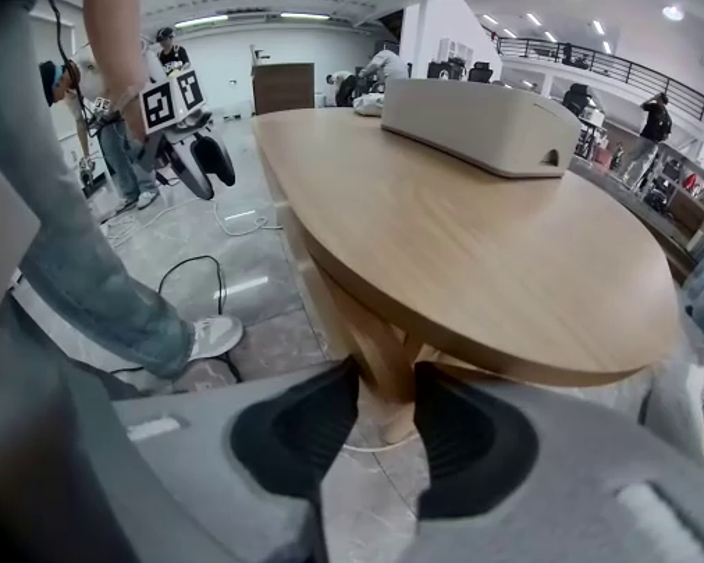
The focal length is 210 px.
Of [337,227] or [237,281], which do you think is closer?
[337,227]

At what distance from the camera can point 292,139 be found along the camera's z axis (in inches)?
9.47

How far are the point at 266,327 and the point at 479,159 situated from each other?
608mm

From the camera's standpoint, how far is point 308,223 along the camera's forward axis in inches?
4.03

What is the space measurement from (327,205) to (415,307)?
7.8 cm

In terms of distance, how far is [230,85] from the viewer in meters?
3.41

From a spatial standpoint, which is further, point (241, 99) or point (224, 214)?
point (241, 99)

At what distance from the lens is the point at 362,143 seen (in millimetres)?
220

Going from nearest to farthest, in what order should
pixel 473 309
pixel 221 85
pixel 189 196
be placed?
pixel 473 309 < pixel 189 196 < pixel 221 85

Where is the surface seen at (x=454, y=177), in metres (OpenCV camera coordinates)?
(0.085, -0.088, 0.151)

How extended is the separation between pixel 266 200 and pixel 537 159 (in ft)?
3.88

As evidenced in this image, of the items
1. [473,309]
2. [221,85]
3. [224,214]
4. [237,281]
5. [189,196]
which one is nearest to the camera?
[473,309]

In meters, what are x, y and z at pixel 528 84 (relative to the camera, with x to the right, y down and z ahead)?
(4.303, -4.938, 2.796)

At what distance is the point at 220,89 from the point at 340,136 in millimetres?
6064

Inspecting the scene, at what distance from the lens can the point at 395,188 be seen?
131 millimetres

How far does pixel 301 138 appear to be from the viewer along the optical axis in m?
0.25

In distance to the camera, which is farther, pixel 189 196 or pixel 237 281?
pixel 189 196

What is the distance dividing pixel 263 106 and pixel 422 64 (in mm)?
3744

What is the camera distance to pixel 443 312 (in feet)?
0.22

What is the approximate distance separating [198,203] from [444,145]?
1385 millimetres

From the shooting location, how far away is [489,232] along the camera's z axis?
9.7 cm

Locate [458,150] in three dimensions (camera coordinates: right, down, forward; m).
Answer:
(0.117, -0.146, 0.190)

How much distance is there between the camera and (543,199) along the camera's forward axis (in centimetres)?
13.4
